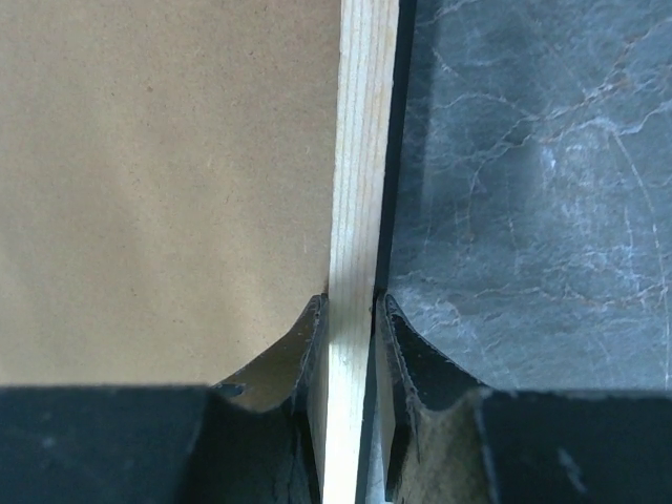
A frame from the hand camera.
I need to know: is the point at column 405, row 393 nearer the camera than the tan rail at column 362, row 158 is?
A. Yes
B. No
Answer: A
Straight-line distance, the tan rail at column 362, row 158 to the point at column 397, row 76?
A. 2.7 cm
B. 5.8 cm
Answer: A
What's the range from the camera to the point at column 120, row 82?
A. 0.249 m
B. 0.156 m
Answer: B
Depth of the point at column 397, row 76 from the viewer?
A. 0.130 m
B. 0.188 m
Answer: A
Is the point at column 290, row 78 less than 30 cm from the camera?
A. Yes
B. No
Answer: A
